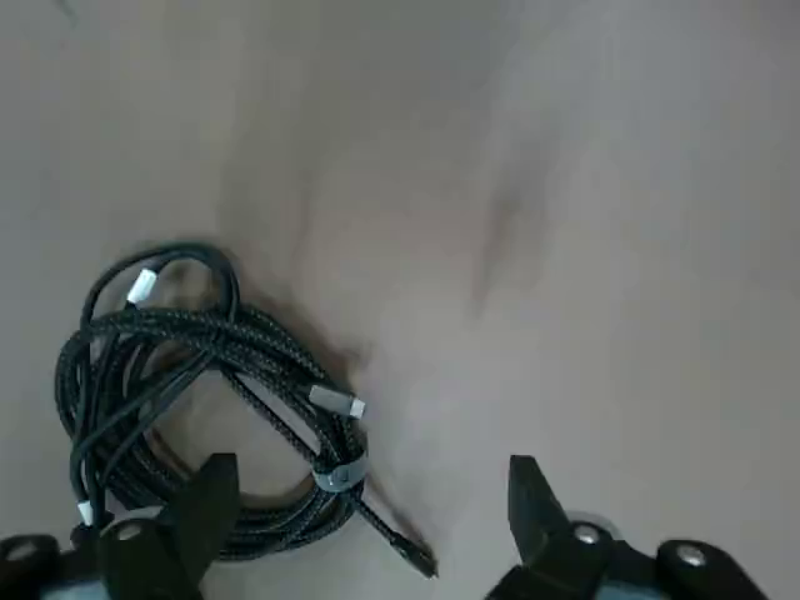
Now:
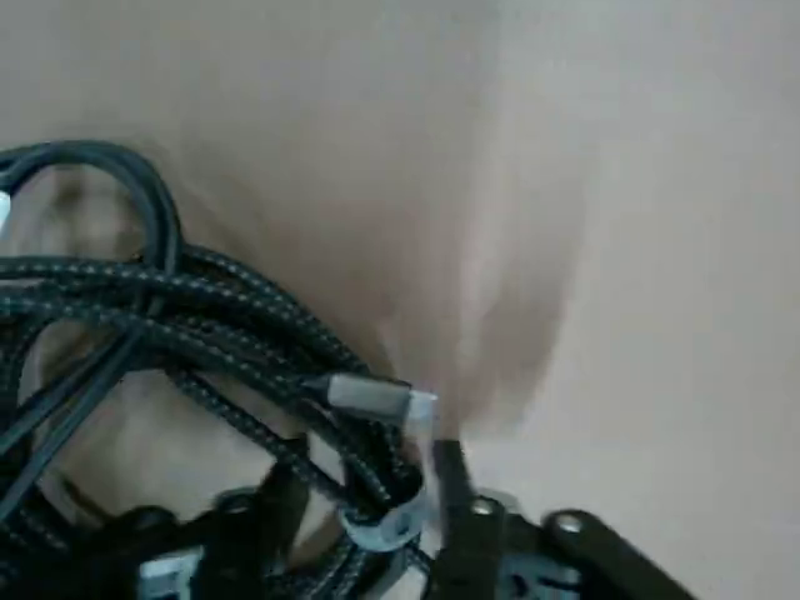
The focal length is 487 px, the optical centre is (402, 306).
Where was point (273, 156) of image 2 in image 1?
[310, 244]
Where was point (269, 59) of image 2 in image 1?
[314, 192]
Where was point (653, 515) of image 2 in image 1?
hidden
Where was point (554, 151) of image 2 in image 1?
[472, 255]
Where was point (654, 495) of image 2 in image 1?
hidden
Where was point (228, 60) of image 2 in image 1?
[291, 191]
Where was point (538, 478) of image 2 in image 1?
[454, 452]
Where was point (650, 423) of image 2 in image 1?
[528, 425]
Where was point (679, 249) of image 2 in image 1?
[547, 318]
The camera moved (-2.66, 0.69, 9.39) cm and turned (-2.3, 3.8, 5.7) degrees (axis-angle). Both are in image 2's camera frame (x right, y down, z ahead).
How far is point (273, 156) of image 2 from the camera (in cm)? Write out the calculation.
Match in image 1: (310, 244)
Lens distortion: small
Without the rotation = (310, 244) rotated by (2.3, -3.8, -5.7) degrees = (269, 234)
Disparity in y = 234 - 156 = 78 px
Pixels from centre = 234 - 306 = -72 px
Depth = (focal length * move down - pixels from centre * move ahead) / disparity = (487 * 0.69 - (-72) * 9.39) / 78 = (336.03 - (-676.08)) / 78 = 1012.11 / 78 = 13.0 cm
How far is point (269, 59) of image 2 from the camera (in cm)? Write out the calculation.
Match in image 1: (314, 192)
Lens distortion: small
Without the rotation = (314, 192) rotated by (2.3, -3.8, -5.7) degrees = (267, 181)
Disparity in y = 181 - 59 = 122 px
Pixels from centre = 181 - 306 = -125 px
Depth = (focal length * move down - pixels from centre * move ahead) / disparity = (487 * 0.69 - (-125) * 9.39) / 122 = (336.03 - (-1173.75)) / 122 = 1509.78 / 122 = 12.4 cm
